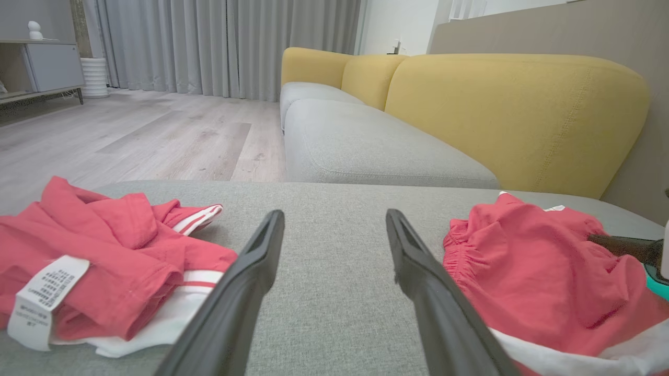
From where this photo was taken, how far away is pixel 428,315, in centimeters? 6.7 centimeters.
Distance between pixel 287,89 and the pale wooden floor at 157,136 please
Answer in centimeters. 101.6 centimeters.
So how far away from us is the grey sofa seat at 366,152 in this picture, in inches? 26.2 inches.
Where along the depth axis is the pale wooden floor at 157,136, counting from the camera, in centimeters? 161.1 centimeters.
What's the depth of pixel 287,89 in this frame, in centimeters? 207.7 centimeters.
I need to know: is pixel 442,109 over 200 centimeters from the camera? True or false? False.
